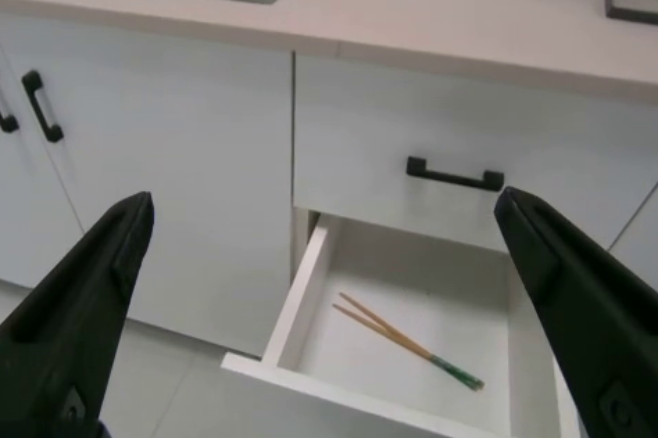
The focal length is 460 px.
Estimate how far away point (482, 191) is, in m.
0.512
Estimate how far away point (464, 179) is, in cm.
48.5
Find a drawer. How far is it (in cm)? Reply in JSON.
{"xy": [582, 150], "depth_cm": 44.8}
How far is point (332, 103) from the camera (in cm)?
48.8
